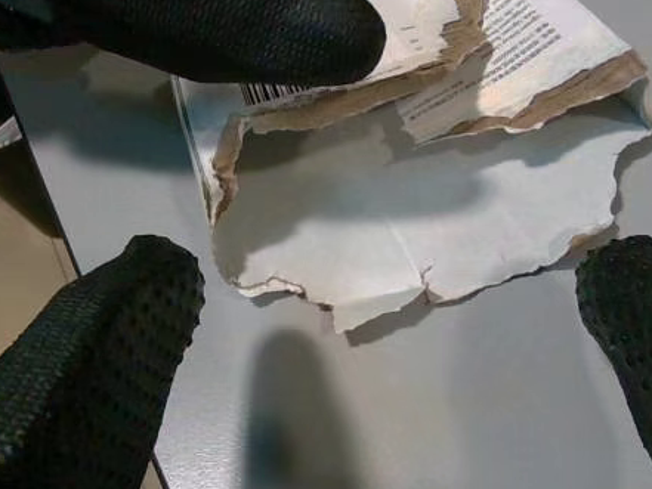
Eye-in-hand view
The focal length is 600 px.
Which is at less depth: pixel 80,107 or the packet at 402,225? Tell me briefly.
The packet at 402,225 is in front.
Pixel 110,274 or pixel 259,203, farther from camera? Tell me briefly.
Looks like pixel 259,203.
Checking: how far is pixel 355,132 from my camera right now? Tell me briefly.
Roughly 14.8 centimetres.
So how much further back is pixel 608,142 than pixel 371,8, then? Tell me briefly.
2.7 centimetres farther.
